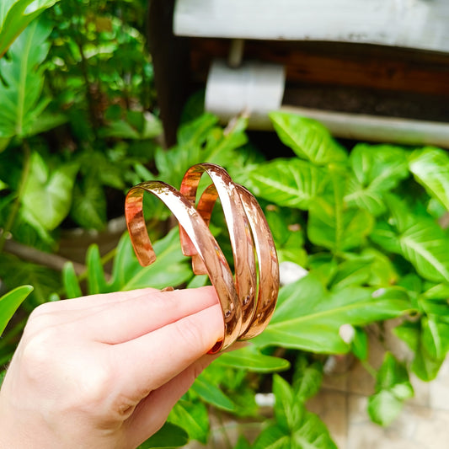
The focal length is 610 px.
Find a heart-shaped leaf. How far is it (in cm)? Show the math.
Pixel: (287, 182)
Endpoints: (248, 179), (323, 184)
Size in the image = sqrt((323 - 248)^2 + (184 - 179)^2) = 75 px
Real size: about 9.5 cm
Depth = focal length * real size / size in the image = 610 * 9.5 / 75 = 77.3 cm
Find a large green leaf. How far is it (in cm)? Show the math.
Pixel: (326, 314)
Endpoints: (253, 339), (407, 297)
Size in the image = sqrt((407 - 253)^2 + (339 - 297)^2) = 160 px
Real size: about 17.9 cm
Depth = focal length * real size / size in the image = 610 * 17.9 / 160 = 68.2 cm
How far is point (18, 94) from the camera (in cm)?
78.2
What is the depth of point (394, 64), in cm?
102.6
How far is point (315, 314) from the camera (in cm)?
68.9
